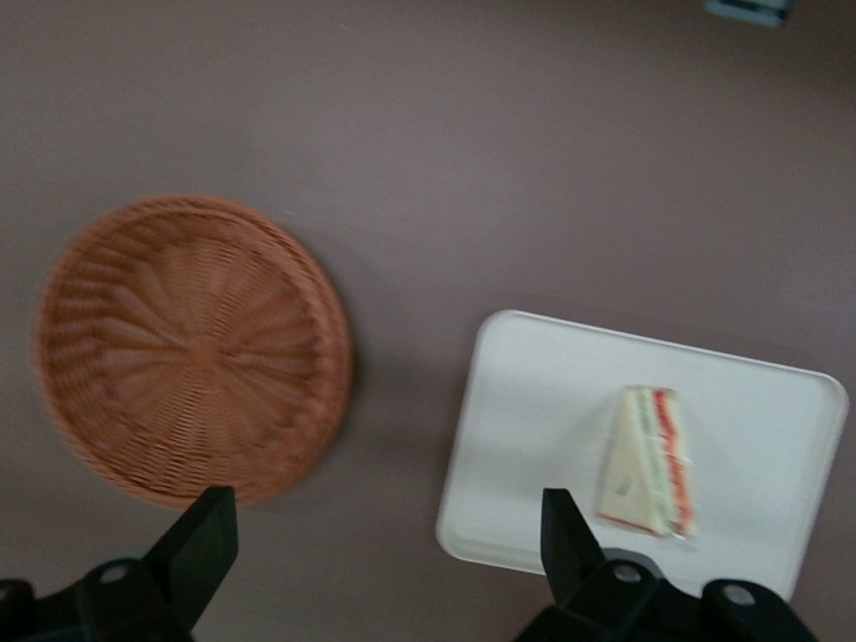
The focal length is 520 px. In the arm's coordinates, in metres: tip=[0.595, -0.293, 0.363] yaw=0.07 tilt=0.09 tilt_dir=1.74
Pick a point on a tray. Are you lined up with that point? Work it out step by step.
Tray: at (535, 428)
Where the gripper would land: (420, 350)
Gap right in the image ≈ 0.116 m
Gap up in the image ≈ -0.081 m
Image right, in the arm's axes = (cos(yaw), sin(yaw)) = (cos(0.07), sin(0.07)) = (0.998, 0.070)
Image up, in the arm's axes = (-sin(yaw), cos(yaw)) = (-0.070, 0.998)
Move = gap right × image right + gap up × image up = 0.116 × (0.998, 0.070) + (-0.081) × (-0.070, 0.998) = (0.121, -0.073) m
Goal = tip + move = (0.595, -0.293) + (0.121, -0.073) = (0.716, -0.366) m
Distance to move = √(0.121² + (-0.073)²) = 0.141 m
Lined up (within 0.02 m)? 0.141 ≥ 0.02, so no
